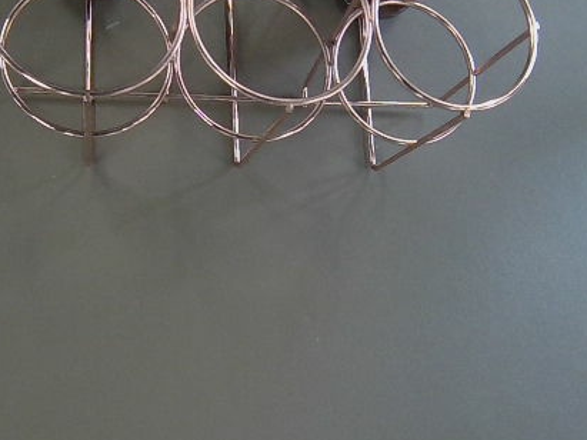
- Pixel (354, 30) vs pixel (140, 180), which is nearer the lens?
- Pixel (140, 180).
- Need depth of pixel (419, 307) from the camera.
- 421 millimeters.
- Please give distance of pixel (103, 55) from pixel (112, 260).
- 125 millimeters.
